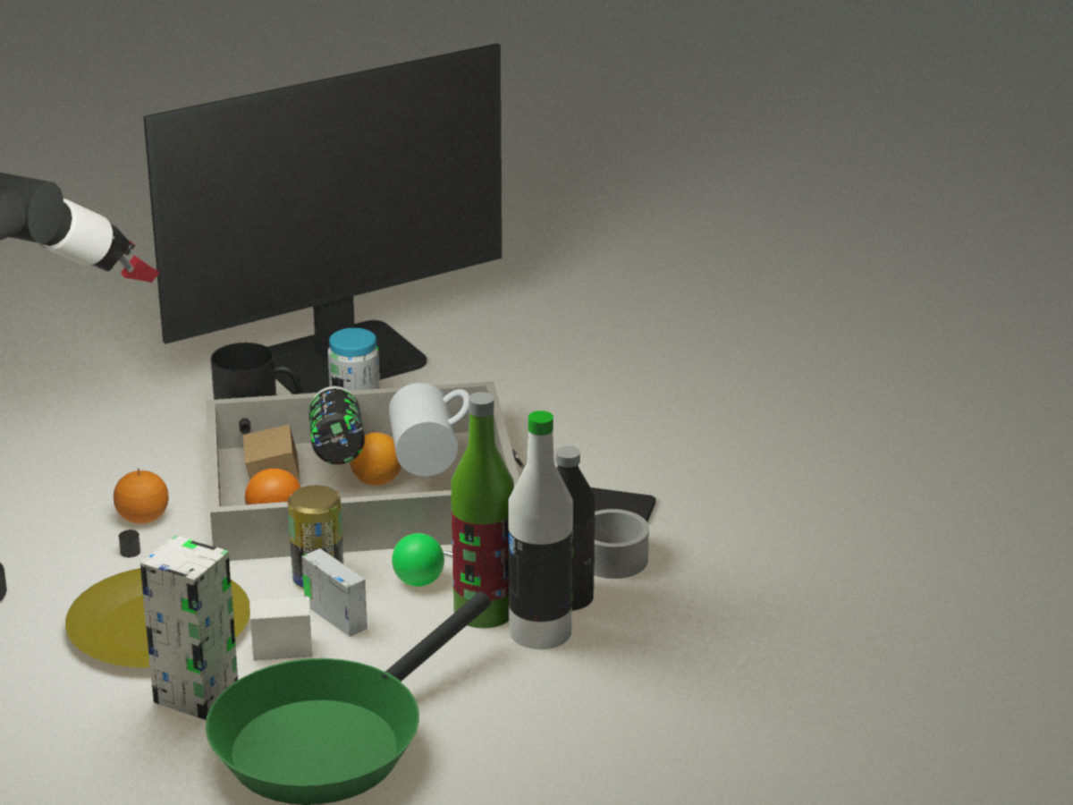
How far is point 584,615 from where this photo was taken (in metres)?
2.881

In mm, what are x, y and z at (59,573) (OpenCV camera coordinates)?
(-607, 218, 2965)

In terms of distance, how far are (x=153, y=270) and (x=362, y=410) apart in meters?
0.350

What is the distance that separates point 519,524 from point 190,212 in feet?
2.577

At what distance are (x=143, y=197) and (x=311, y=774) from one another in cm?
166.7

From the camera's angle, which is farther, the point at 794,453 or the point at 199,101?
the point at 199,101

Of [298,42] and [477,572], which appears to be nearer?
[477,572]

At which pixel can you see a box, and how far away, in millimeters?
(189,624), 2634 millimeters

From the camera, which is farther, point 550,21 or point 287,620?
point 550,21

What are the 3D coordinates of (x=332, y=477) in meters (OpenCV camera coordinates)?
(-0.278, 0.102, 3.172)

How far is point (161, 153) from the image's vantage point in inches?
124.79

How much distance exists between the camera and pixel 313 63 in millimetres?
4592

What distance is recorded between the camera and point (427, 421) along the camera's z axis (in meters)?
3.063

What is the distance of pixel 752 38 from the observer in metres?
4.720

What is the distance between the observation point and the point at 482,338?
11.626ft

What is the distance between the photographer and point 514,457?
3.211 meters

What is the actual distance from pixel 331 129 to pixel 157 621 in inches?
35.94

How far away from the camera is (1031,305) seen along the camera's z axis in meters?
3.644
